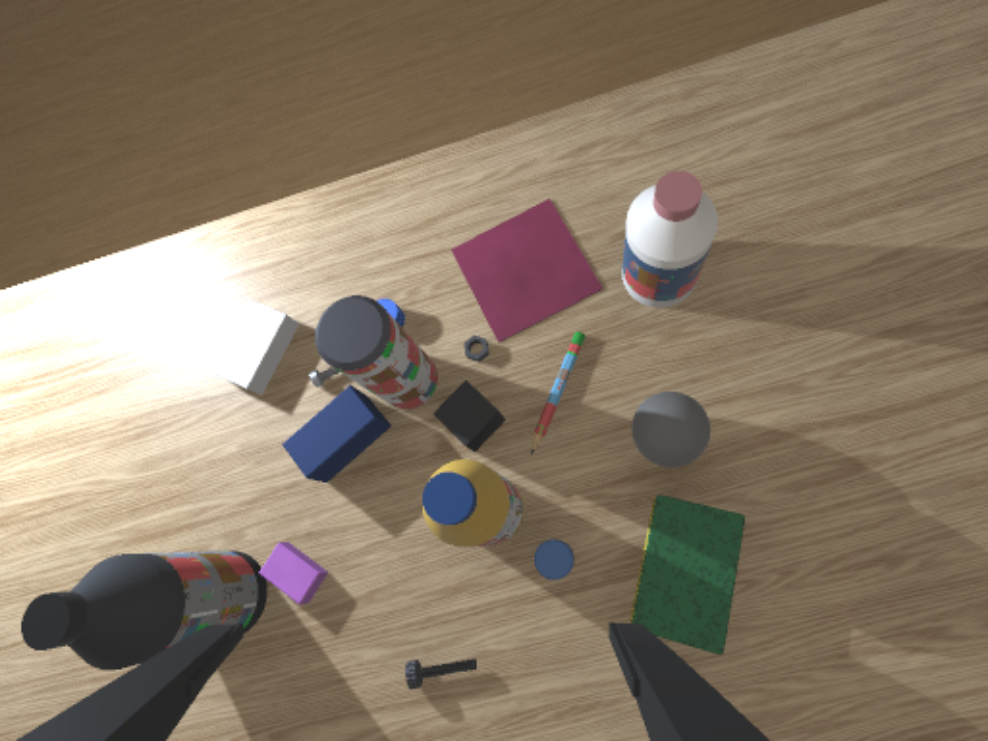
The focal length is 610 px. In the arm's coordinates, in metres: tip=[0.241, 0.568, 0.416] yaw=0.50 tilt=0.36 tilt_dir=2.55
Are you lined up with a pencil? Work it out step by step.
Pencil: at (558, 388)
Where the gripper would land: (539, 570)
Error right in the picture ≈ 0.019 m
Error up in the picture ≈ 0.142 m
Picture right, in the arm's axes = (cos(yaw), sin(yaw)) = (cos(0.50), sin(0.50)) = (0.878, 0.479)
Picture up, in the arm's axes = (-sin(yaw), cos(yaw)) = (-0.479, 0.878)
Move = error right × picture right + error up × picture up = 0.019 × (0.878, 0.479) + 0.142 × (-0.479, 0.878) = (-0.051, 0.134) m
Target = tip + move = (0.241, 0.568) + (-0.051, 0.134) = (0.190, 0.702) m
Length of the move = √((-0.051)² + 0.134²) = 0.143 m
Lined up (within 0.02 m)? 0.143 ≥ 0.02, so no
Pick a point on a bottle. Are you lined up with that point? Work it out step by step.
Bottle: at (481, 504)
Where the gripper would land: (539, 570)
Error right in the picture ≈ -0.023 m
Error up in the picture ≈ 0.044 m
Picture right, in the arm's axes = (cos(yaw), sin(yaw)) = (cos(0.50), sin(0.50)) = (0.878, 0.479)
Picture up, in the arm's axes = (-sin(yaw), cos(yaw)) = (-0.479, 0.878)
Move = error right × picture right + error up × picture up = -0.023 × (0.878, 0.479) + 0.044 × (-0.479, 0.878) = (-0.041, 0.028) m
Target = tip + move = (0.241, 0.568) + (-0.041, 0.028) = (0.200, 0.596) m
Length of the move = √((-0.041)² + 0.028²) = 0.050 m
Lined up (within 0.02 m)? 0.050 ≥ 0.02, so no
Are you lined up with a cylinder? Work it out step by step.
Cylinder: at (554, 560)
Where the gripper would land: (539, 570)
Error right in the picture ≈ 0.014 m
Error up in the picture ≈ 0.008 m
Picture right, in the arm's axes = (cos(yaw), sin(yaw)) = (cos(0.50), sin(0.50)) = (0.878, 0.479)
Picture up, in the arm's axes = (-sin(yaw), cos(yaw)) = (-0.479, 0.878)
Move = error right × picture right + error up × picture up = 0.014 × (0.878, 0.479) + 0.008 × (-0.479, 0.878) = (0.008, 0.014) m
Target = tip + move = (0.241, 0.568) + (0.008, 0.014) = (0.249, 0.582) m
Length of the move = √(0.008² + 0.014²) = 0.016 m
Lined up (within 0.02 m)? 0.016 < 0.02, so yes
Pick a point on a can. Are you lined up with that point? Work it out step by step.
Can: at (375, 352)
Where the gripper would land: (539, 570)
Error right in the picture ≈ -0.092 m
Error up in the picture ≈ 0.143 m
Picture right, in the arm's axes = (cos(yaw), sin(yaw)) = (cos(0.50), sin(0.50)) = (0.878, 0.479)
Picture up, in the arm's axes = (-sin(yaw), cos(yaw)) = (-0.479, 0.878)
Move = error right × picture right + error up × picture up = -0.092 × (0.878, 0.479) + 0.143 × (-0.479, 0.878) = (-0.149, 0.081) m
Target = tip + move = (0.241, 0.568) + (-0.149, 0.081) = (0.092, 0.649) m
Length of the move = √((-0.149)² + 0.081²) = 0.170 m
Lined up (within 0.02 m)? 0.170 ≥ 0.02, so no
